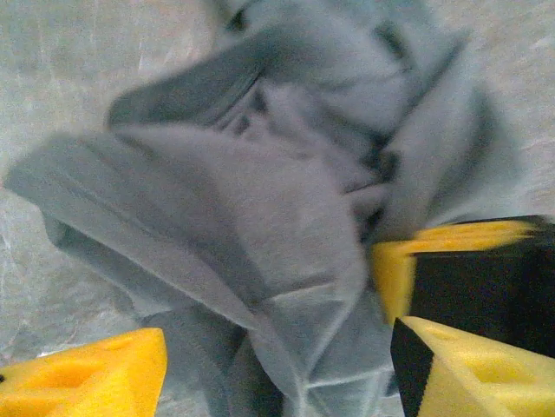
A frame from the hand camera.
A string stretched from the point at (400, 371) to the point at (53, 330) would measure 17.0 centimeters.
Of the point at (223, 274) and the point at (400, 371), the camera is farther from the point at (223, 274).
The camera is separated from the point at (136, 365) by 7.7 centimeters.
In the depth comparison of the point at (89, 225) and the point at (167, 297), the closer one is the point at (89, 225).
